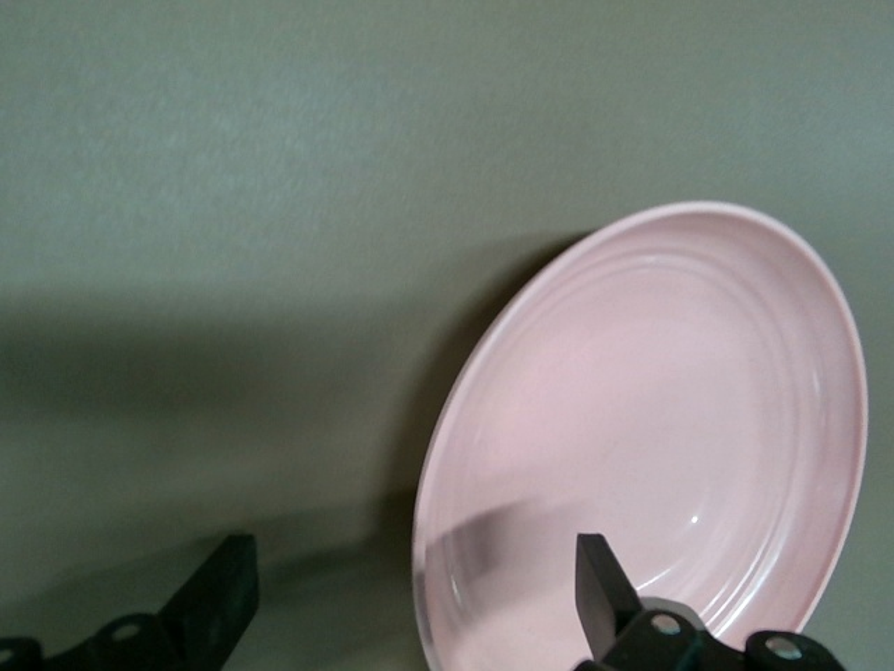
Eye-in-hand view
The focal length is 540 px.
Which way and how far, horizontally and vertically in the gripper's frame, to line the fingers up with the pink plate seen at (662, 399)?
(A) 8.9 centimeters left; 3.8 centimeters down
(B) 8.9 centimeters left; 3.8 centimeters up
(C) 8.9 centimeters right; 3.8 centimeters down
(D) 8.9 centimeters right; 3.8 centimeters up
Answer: (D) 8.9 centimeters right; 3.8 centimeters up
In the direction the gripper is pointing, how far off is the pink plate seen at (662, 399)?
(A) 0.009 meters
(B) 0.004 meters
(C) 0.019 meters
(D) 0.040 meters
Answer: (D) 0.040 meters
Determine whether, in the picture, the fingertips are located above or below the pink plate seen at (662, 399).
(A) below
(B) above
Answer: (A) below
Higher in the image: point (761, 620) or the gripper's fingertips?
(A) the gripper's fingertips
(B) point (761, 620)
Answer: (A) the gripper's fingertips
